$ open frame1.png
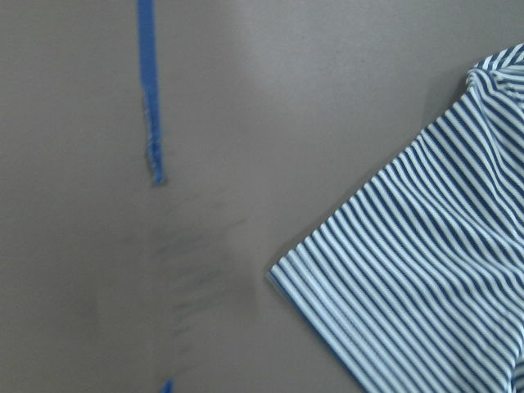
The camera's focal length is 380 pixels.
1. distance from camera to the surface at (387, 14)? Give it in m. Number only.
0.259
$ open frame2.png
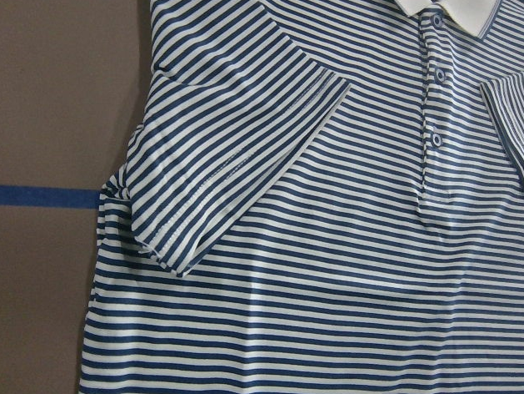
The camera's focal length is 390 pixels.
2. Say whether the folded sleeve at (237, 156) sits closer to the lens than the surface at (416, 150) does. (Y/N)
Y
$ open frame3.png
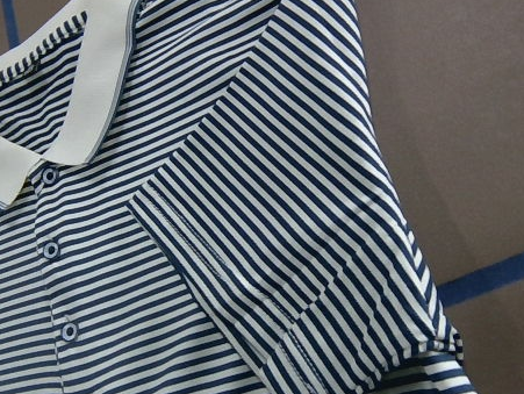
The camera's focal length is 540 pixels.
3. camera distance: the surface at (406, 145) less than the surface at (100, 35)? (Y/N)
Y
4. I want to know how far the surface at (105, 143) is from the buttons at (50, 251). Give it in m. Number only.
0.075
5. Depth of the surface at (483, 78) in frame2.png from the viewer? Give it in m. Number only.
0.329
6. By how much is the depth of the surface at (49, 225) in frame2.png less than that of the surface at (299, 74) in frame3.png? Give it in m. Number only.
0.080
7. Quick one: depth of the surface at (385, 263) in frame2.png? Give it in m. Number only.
0.260
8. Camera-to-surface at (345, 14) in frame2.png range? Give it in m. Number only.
0.282
